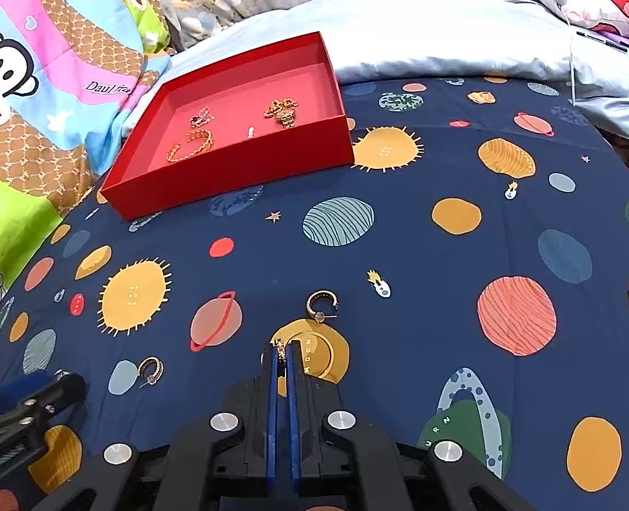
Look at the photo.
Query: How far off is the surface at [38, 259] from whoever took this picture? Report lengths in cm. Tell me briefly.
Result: 33.0 centimetres, roughly.
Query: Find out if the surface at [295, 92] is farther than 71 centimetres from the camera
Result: no
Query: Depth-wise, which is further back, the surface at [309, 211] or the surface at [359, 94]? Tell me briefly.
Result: the surface at [359, 94]
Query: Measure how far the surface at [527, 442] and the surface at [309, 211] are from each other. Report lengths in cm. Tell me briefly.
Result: Estimated: 20.1 centimetres.
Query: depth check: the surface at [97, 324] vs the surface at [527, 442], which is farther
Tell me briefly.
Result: Farther: the surface at [97, 324]
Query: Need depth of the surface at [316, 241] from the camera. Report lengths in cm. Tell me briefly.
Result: Its depth is about 22.6 centimetres.
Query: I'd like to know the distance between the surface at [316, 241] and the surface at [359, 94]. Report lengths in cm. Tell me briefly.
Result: The distance is about 26.2 centimetres.
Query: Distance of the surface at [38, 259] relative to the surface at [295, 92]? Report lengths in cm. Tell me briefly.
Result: It comes to 38.9 centimetres.
